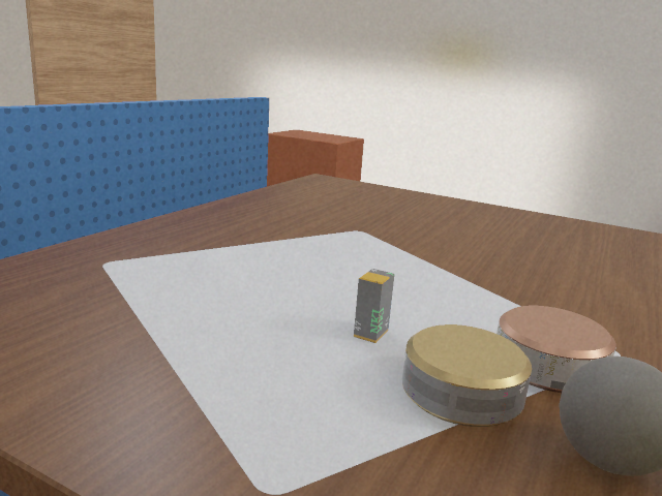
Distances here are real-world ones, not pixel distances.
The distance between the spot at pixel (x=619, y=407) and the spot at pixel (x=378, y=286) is 194 mm.
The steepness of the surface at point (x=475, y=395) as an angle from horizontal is 90 deg.
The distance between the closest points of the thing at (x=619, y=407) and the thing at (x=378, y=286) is 152 mm.
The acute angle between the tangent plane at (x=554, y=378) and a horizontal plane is 90 deg.
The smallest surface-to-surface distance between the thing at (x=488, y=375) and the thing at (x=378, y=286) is 44 mm.
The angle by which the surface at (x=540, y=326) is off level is 0 deg.
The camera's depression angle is 18 deg.
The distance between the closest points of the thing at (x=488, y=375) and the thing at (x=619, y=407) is 23 mm.
